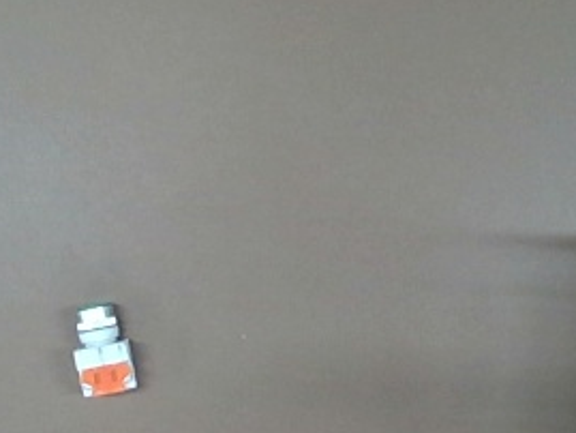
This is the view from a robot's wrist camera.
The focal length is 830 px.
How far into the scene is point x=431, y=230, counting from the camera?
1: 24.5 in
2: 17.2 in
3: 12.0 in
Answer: 1
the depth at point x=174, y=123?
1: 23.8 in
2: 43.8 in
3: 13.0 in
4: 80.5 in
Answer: 1
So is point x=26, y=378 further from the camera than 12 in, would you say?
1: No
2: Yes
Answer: 2
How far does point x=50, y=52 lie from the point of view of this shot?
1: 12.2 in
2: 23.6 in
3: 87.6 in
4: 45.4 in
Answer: 2
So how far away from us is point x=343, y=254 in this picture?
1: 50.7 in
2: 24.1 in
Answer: 2
